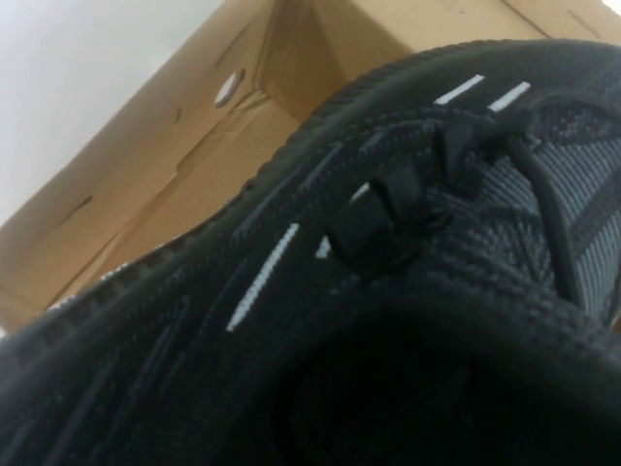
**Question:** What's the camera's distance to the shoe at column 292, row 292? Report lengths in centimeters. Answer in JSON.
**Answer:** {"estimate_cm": 10.0}

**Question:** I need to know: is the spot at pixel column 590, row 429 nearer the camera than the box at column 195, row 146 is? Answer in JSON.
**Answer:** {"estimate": true}

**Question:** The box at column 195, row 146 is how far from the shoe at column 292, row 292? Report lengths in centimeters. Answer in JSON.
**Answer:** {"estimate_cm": 28.0}

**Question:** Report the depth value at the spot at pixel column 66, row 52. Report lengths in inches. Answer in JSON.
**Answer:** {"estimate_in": 15.4}

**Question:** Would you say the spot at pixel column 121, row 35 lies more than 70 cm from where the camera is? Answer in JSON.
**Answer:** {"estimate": false}

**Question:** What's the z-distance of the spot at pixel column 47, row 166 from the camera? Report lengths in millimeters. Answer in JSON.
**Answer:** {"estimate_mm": 371}

